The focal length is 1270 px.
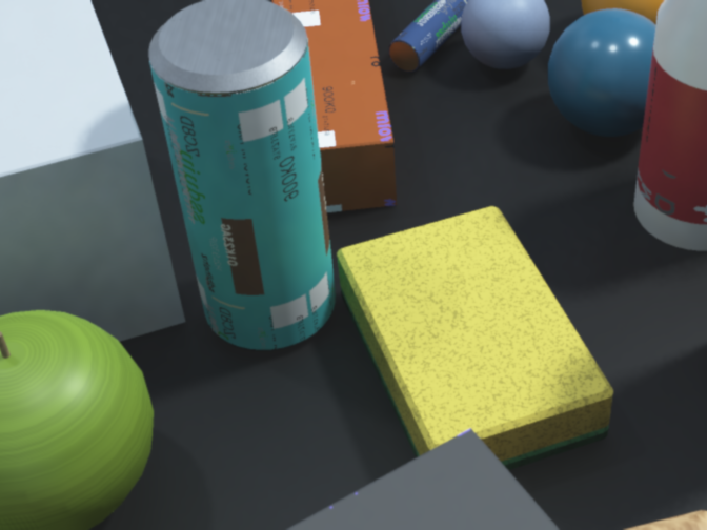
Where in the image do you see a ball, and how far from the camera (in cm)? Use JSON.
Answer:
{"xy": [603, 72], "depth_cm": 53.9}

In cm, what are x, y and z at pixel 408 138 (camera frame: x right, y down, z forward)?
(2.6, -5.9, 58.7)

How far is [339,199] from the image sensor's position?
54.8cm

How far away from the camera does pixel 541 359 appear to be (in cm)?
45.3

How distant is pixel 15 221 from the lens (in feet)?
1.479

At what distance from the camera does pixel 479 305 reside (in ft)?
1.552

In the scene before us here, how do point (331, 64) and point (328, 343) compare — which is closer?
point (328, 343)

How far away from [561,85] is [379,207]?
96 mm

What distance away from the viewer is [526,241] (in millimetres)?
534

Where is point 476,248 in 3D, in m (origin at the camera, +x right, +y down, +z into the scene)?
(0.048, -0.006, 0.495)

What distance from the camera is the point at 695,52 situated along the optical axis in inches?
18.09

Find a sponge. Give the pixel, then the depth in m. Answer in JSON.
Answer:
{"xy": [473, 341], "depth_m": 0.461}

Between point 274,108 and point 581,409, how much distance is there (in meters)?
0.149

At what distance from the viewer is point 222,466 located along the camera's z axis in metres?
0.462

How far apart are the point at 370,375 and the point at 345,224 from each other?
3.40 inches

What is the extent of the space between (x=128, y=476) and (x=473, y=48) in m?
0.284

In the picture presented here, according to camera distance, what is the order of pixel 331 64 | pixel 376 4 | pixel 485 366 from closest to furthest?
pixel 485 366 → pixel 331 64 → pixel 376 4

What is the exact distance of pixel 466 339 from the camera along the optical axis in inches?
18.18
